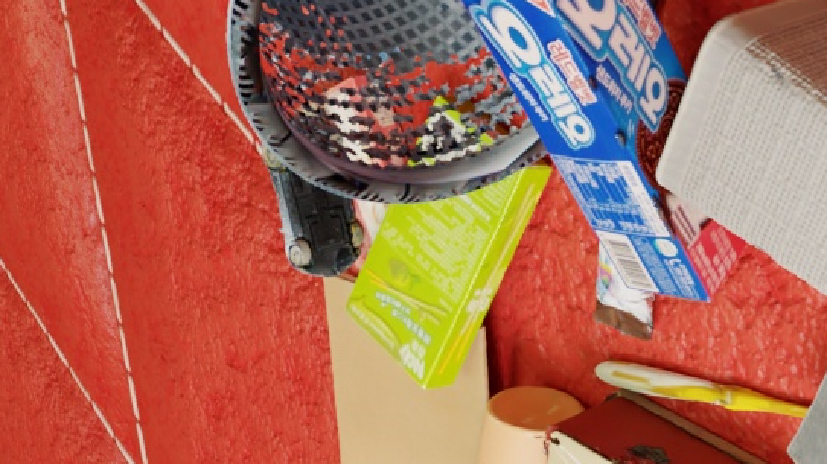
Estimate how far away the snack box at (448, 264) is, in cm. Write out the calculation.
Endpoints: (526, 167), (423, 388)
True span ≈ 14.6 cm
Span in pixels = √((526 - 423)² + (388 - 167)²) = 244 px
Focal length ≈ 1400 px
Distance from the camera = focal length · true span / span in pixels = 1400 · 14.6 / 244 = 83.8 cm
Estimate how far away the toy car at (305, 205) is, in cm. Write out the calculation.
Endpoints: (266, 144), (293, 267)
True span ≈ 8.1 cm
Span in pixels = √((293 - 266)² + (267 - 144)²) = 126 px
Distance from the camera = focal length · true span / span in pixels = 1400 · 8.1 / 126 = 90.0 cm
